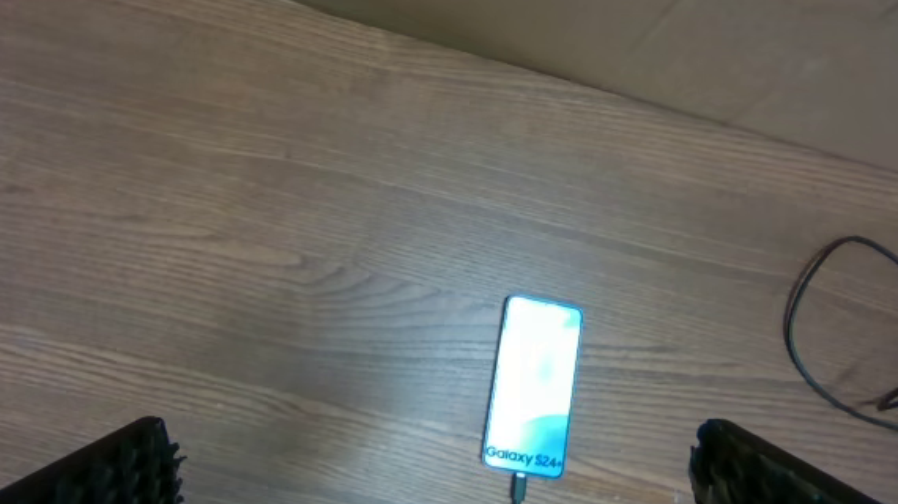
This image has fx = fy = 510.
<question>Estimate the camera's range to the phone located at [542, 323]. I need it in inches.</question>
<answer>approx. 19.1 in</answer>
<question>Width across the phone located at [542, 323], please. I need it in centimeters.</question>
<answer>approx. 7.4 cm</answer>
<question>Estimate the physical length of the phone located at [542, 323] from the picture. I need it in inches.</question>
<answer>approx. 6.2 in</answer>
